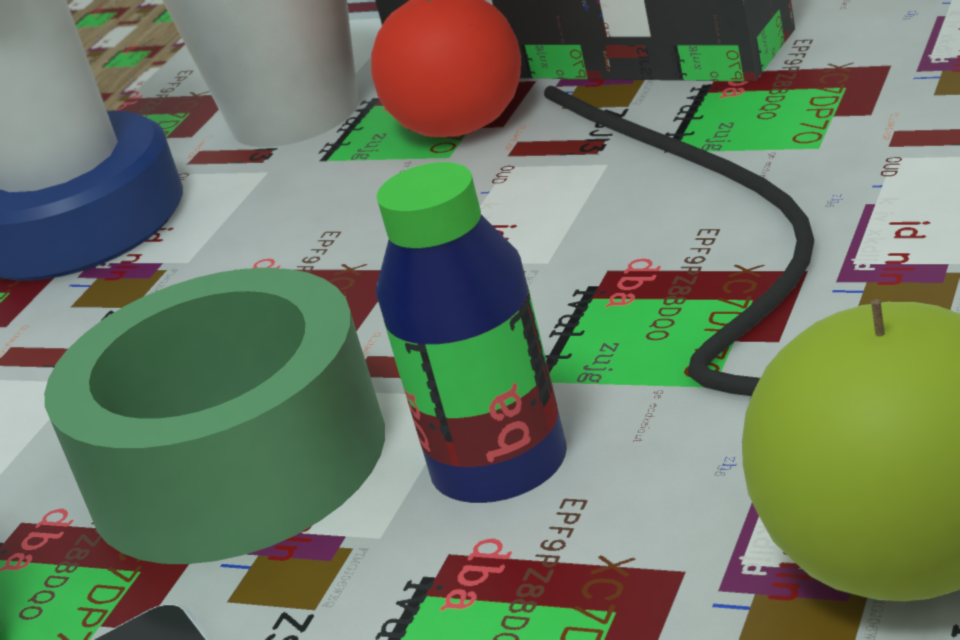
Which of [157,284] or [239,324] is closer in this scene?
[239,324]

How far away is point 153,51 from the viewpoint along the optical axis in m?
3.283

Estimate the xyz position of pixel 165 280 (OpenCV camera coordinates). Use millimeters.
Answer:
(-133, -17, 779)

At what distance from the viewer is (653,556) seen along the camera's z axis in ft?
1.821

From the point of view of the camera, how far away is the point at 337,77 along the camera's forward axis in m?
0.863

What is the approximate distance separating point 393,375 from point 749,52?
242mm

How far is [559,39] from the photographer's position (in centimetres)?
84.9

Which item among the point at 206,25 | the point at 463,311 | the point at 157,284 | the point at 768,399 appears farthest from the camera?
the point at 206,25

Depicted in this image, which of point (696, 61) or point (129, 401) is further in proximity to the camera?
point (696, 61)

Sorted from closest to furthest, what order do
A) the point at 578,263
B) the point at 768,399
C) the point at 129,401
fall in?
the point at 768,399 → the point at 129,401 → the point at 578,263

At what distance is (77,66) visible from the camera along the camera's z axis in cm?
79.3

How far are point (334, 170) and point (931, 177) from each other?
0.271 meters

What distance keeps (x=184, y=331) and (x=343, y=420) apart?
8.6 cm

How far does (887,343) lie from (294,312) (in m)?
0.232

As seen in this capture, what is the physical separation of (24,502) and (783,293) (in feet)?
0.923

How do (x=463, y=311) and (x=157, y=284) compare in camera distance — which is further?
(x=157, y=284)

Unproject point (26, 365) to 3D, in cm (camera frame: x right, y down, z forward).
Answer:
(-18.3, 1.8, 74.3)

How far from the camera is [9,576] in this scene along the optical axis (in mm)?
621

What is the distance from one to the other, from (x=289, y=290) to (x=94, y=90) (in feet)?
0.696

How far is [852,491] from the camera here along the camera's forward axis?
0.473m

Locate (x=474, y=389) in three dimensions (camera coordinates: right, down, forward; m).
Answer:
(-0.002, 0.022, 0.573)

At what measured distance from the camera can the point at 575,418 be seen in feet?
2.052

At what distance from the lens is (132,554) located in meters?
0.614
